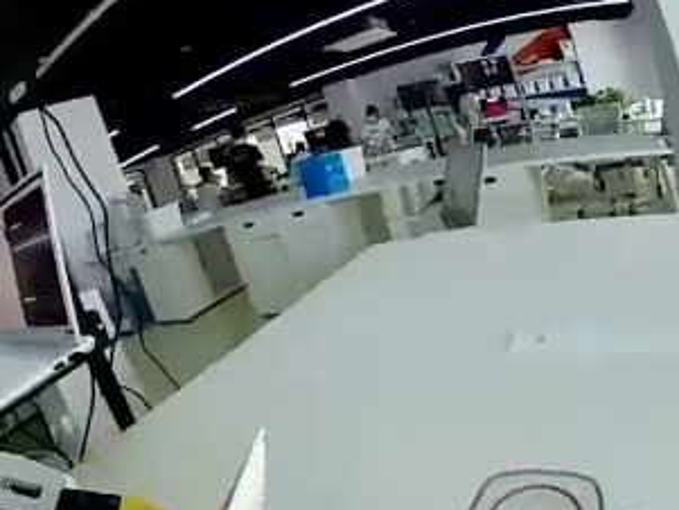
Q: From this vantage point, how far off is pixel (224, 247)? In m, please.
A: 3.974 m
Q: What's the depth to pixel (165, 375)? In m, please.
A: 2.647 m
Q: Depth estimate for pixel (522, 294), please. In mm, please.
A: 671 mm
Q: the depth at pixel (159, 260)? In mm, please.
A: 3563 mm
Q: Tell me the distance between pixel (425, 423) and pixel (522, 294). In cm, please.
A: 32.3 cm
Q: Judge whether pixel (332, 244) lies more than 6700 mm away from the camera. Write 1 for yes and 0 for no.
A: 0
